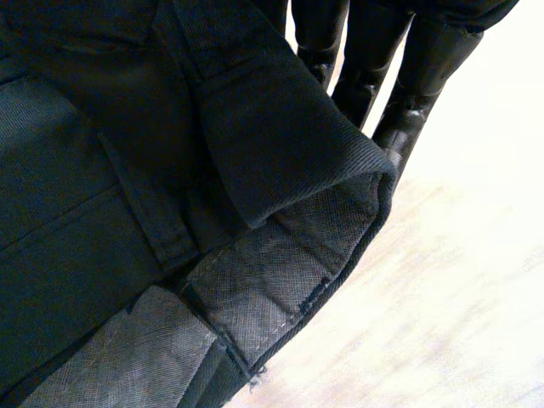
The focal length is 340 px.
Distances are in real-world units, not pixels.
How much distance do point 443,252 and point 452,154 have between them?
0.430ft

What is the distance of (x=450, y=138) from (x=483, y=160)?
0.159ft

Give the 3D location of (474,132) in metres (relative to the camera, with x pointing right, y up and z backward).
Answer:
(0.271, 0.091, -0.438)

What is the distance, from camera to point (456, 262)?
43.4cm

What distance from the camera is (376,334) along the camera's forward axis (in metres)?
0.440

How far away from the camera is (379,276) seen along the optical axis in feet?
1.458

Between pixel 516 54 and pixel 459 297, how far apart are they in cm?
32.5

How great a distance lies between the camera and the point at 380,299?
0.443 m

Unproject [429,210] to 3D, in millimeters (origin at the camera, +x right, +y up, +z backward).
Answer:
(213, -12, -443)

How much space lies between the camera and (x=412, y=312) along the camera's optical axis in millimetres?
437

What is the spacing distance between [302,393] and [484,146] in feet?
1.334

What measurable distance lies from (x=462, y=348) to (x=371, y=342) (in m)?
0.115

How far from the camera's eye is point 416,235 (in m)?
0.444

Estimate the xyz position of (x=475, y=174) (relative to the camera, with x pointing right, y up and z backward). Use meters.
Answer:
(0.270, 0.035, -0.435)

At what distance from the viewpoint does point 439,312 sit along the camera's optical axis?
43.2 centimetres

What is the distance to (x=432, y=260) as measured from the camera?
0.438m

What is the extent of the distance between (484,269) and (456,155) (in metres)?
0.151

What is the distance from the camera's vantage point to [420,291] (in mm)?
437
